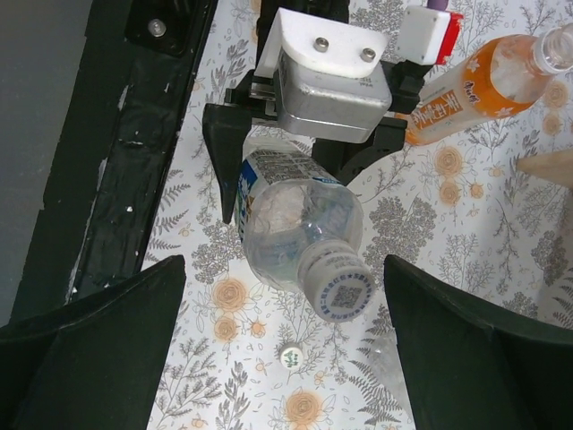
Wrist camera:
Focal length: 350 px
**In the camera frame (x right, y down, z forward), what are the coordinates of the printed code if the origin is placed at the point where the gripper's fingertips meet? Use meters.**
[0.026, 0.010, -0.002]

